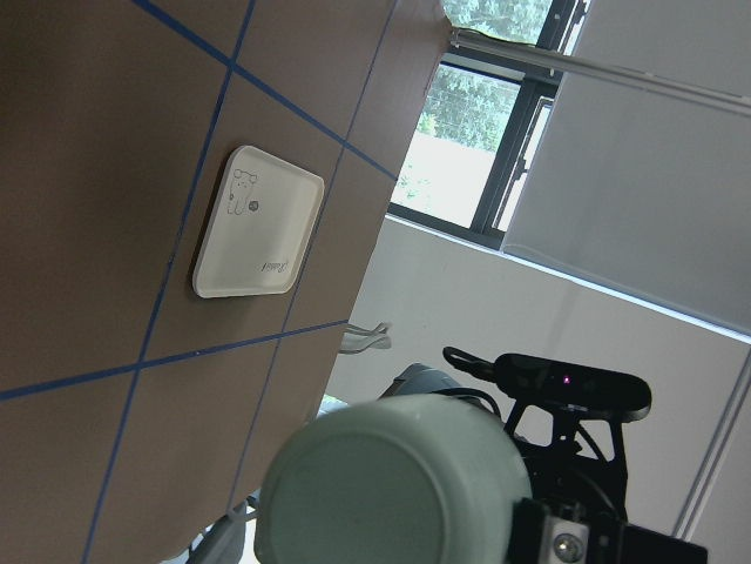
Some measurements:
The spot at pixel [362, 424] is 39.0 centimeters above the table.
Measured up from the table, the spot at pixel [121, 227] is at 0.0 centimeters.
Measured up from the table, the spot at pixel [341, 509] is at 39.6 centimeters.
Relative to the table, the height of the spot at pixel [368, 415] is 38.9 centimeters.
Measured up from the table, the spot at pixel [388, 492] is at 41.0 centimeters.
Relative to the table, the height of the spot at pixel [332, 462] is 38.4 centimeters.
